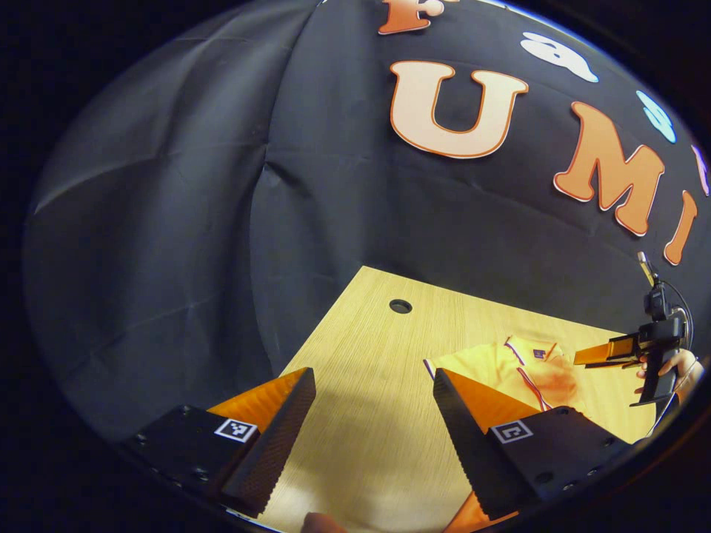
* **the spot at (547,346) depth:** 0.437 m
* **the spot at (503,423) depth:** 0.065 m
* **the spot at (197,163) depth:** 0.359 m
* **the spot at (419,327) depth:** 0.507 m
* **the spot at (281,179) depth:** 0.558 m
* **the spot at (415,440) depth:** 0.243 m
